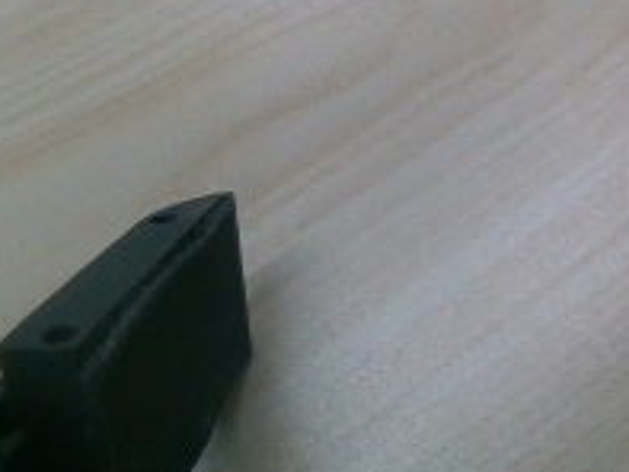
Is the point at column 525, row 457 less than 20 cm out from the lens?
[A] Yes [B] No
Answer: [A]
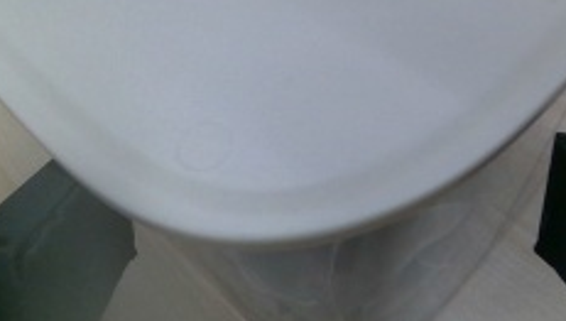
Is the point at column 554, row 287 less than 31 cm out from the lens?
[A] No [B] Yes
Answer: [B]
